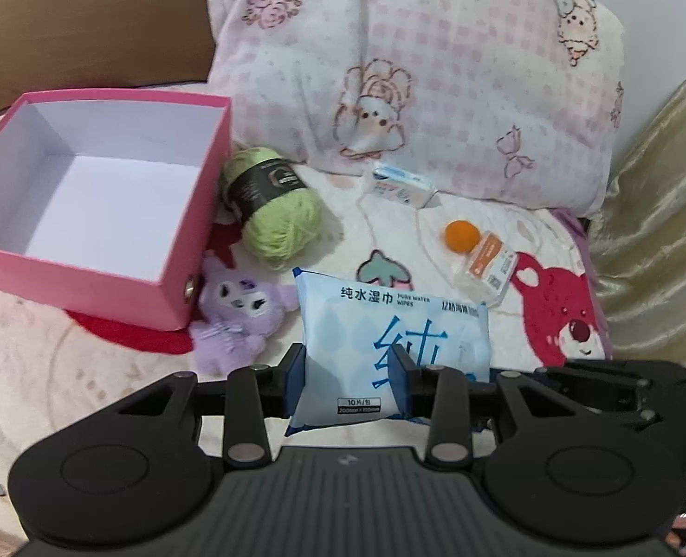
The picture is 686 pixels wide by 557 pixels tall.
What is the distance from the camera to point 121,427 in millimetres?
60

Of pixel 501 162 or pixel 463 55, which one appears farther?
pixel 501 162

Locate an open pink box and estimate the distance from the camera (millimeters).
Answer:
(100, 208), 315 millimeters

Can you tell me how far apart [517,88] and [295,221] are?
35.0 centimetres

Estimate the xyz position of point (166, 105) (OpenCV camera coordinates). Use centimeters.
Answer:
(-18.1, -17.6, 28.8)

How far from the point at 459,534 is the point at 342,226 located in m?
0.368

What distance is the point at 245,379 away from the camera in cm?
9.6

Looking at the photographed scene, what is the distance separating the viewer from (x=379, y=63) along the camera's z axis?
35.7 cm

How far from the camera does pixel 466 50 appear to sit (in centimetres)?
34.5

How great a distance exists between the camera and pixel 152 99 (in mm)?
280

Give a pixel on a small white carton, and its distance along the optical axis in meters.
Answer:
(402, 184), 0.402 meters

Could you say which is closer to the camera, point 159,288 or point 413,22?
point 159,288

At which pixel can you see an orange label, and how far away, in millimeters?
(482,264), 389 millimeters

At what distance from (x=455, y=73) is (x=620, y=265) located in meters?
0.707

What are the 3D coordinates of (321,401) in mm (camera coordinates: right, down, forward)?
(-9, 52, 141)

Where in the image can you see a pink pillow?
(434,87)

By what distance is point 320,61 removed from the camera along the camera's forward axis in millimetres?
341

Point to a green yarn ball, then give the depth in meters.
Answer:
[276,212], 0.310 meters

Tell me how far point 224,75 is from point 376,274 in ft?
0.968

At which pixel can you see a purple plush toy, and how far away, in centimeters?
(239, 314), 28.5 centimeters

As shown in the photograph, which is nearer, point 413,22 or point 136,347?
point 136,347

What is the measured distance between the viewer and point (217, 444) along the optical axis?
9.93 inches

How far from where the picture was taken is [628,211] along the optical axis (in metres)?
0.653
